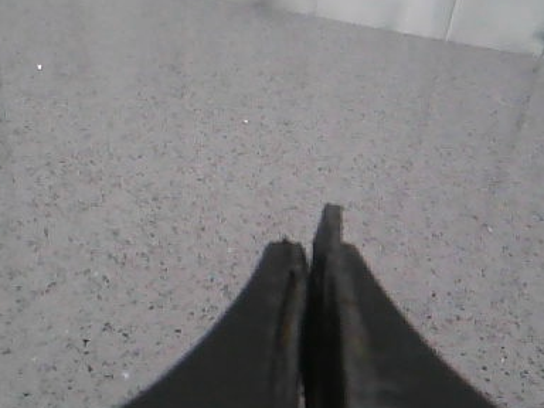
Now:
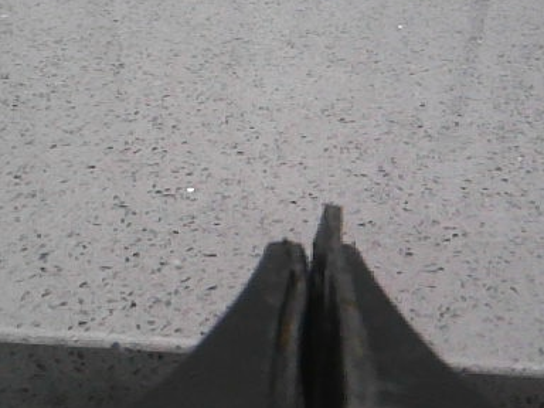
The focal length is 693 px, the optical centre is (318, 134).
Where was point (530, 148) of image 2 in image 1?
[512, 349]
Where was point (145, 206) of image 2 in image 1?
hidden
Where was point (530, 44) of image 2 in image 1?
[531, 237]
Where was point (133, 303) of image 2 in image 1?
out of view
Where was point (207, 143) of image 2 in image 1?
hidden
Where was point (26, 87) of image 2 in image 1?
[129, 244]
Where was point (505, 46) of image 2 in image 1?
[510, 236]
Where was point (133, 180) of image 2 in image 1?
hidden
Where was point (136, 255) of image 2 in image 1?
out of view
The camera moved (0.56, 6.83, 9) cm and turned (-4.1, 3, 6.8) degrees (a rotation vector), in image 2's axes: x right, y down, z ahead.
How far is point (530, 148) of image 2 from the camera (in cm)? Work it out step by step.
Match in image 1: (512, 349)
Lens distortion: small
Corrected for the turn = (512, 349) rotated by (4.1, -3, -6.8) degrees = (491, 272)
Disparity in y = 272 − 148 = 124 px
Pixels from centre = 272 − 134 = 138 px
Depth = (focal length × move down − pixels from centre × move ahead) ÷ disparity = (693 × 6.83 − 138 × 9) ÷ 124 = (4733.19 − 1242) ÷ 124 = 3491.19 ÷ 124 = 28.2 cm
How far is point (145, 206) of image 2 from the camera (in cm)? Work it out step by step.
Match in image 1: hidden, so can't triangulate
Depth ≈ 23.6 cm
